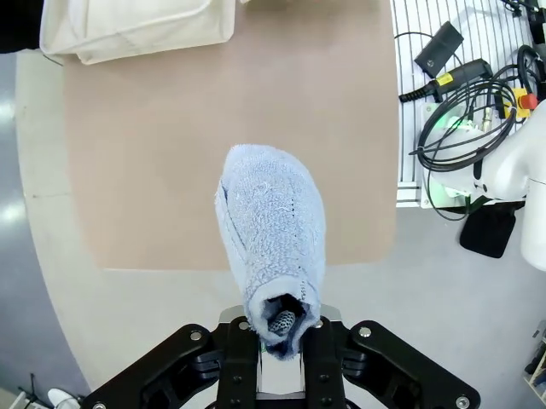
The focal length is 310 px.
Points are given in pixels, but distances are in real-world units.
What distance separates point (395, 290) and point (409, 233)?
0.327 metres

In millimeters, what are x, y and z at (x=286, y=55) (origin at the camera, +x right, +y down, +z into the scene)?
(23, -241, 449)

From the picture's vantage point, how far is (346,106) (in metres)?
0.469

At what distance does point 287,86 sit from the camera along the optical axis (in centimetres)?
46.2

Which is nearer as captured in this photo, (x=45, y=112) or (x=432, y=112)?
(x=432, y=112)

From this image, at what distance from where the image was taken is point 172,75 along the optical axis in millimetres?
454

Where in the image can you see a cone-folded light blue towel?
(273,229)

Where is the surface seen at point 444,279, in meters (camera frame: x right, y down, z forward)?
(0.976, 0.407, 1.535)

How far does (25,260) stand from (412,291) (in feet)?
7.732

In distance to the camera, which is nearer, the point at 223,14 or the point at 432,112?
the point at 223,14

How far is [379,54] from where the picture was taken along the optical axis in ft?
1.465

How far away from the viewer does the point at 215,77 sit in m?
0.456

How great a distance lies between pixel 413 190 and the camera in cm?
65.4

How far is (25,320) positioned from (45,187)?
1120 mm

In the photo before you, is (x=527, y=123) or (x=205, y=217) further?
(x=205, y=217)

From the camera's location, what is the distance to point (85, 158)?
0.485 meters

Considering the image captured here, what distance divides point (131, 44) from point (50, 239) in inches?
62.54

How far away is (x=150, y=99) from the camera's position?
463 millimetres
